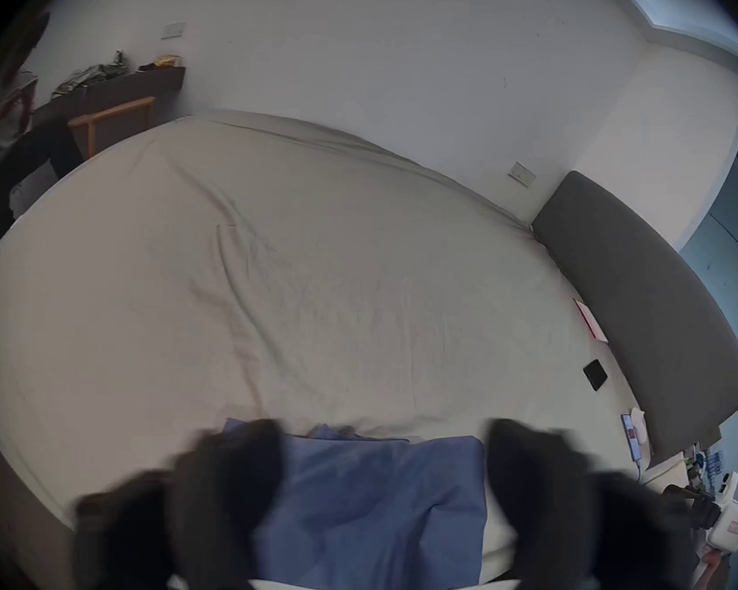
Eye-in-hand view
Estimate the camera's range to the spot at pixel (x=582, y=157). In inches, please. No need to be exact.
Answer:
40 in
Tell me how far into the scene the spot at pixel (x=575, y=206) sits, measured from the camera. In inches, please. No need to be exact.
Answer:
40 in
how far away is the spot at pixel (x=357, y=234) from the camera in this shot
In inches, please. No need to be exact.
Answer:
19 in
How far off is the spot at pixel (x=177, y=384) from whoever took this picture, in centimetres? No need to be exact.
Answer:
19 cm
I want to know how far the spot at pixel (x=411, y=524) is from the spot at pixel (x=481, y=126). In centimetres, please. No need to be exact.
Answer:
149 cm
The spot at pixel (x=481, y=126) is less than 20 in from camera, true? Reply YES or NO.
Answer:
NO
